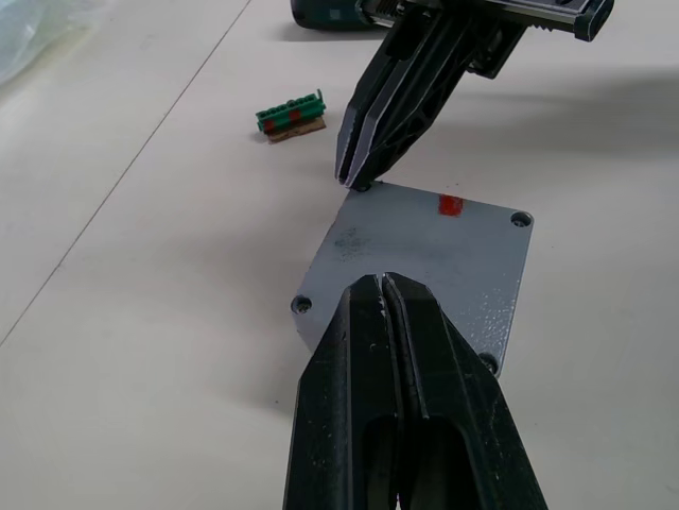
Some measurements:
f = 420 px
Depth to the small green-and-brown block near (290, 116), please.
Approximately 28.0 cm
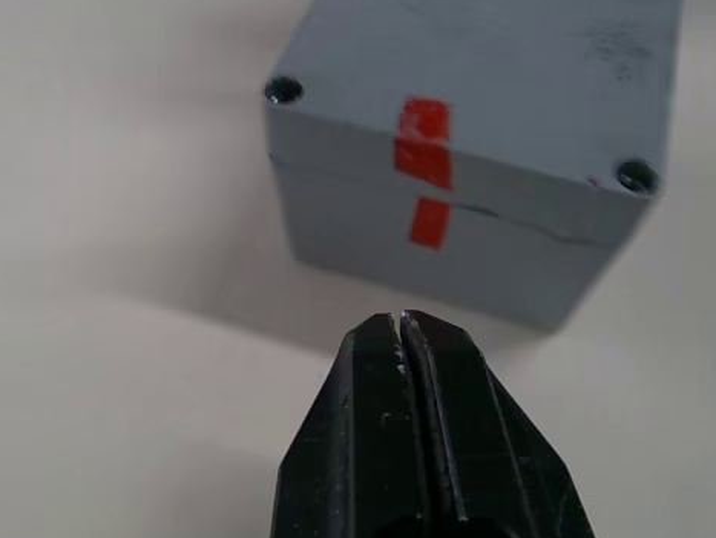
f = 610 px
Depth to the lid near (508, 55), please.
Approximately 11.8 cm
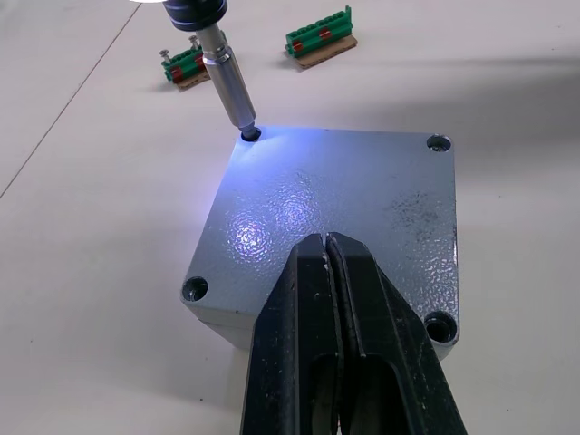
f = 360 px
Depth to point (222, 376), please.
Approximately 13.2 cm
